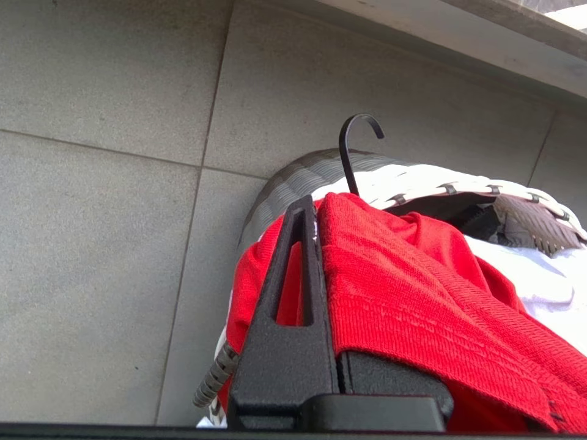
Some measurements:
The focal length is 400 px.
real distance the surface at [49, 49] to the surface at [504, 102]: 28.3 inches
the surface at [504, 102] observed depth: 28.1 inches
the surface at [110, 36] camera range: 20.1 inches
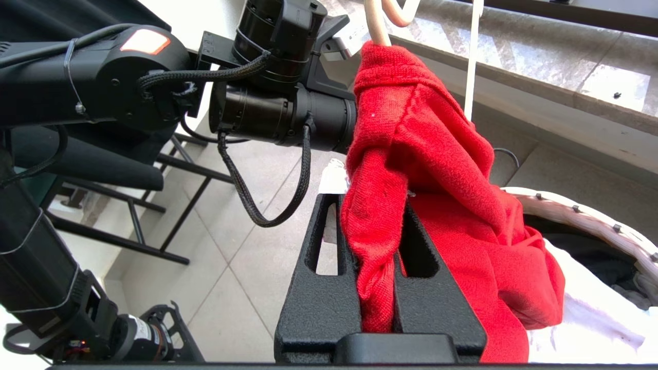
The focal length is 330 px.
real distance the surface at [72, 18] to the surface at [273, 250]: 31.6 inches
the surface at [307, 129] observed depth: 11.4 inches
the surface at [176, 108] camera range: 10.3 inches
